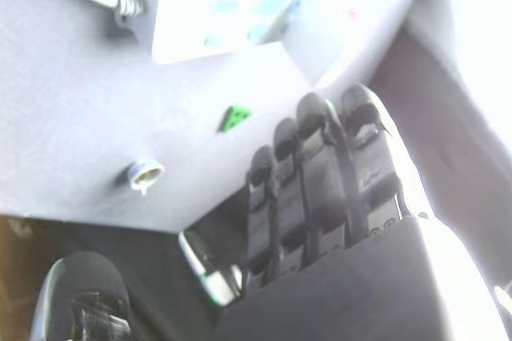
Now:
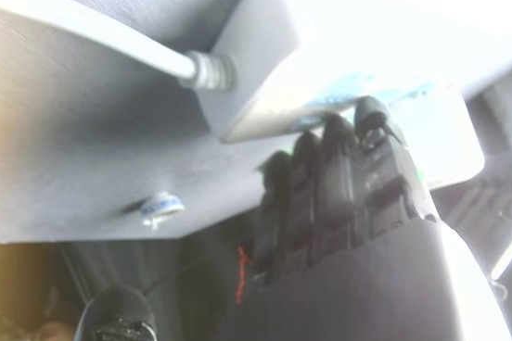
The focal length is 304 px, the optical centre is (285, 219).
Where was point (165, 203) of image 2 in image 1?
[146, 164]
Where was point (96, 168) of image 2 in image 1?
[80, 121]
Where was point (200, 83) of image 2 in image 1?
[122, 10]
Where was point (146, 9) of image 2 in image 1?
out of view
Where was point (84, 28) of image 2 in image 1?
out of view
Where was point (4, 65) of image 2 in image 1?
[8, 19]
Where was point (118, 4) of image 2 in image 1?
out of view
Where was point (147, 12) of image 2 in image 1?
out of view
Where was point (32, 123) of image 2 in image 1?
[29, 71]
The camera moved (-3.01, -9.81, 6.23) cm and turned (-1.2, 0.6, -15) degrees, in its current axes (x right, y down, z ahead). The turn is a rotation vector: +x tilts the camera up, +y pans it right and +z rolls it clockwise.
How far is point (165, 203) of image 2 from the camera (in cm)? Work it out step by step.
Match in image 1: (146, 164)
Lens distortion: small
With the camera's turn undone = (146, 164) rotated by (1.2, -0.6, 15) degrees = (161, 122)
Disparity in y = 122 - 203 = -81 px
Pixels from centre = 122 - 219 = -97 px
Depth = (focal length × move down - pixels from centre × move ahead) / disparity = (304 × (-9.81) - (-97) × 6.23) / (-81) = (-2982.24 - (-604.31)) / (-81) = -2377.93 / (-81) = 29.4 cm
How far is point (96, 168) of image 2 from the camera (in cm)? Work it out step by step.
Match in image 1: (80, 121)
Lens distortion: small
With the camera's turn undone = (80, 121) rotated by (1.2, -0.6, 15) degrees = (107, 62)
Disparity in y = 62 - 168 = -106 px
Pixels from centre = 62 - 219 = -157 px
Depth = (focal length × move down - pixels from centre × move ahead) / disparity = (304 × (-9.81) - (-157) × 6.23) / (-106) = (-2982.24 - (-978.11)) / (-106) = -2004.13 / (-106) = 18.9 cm
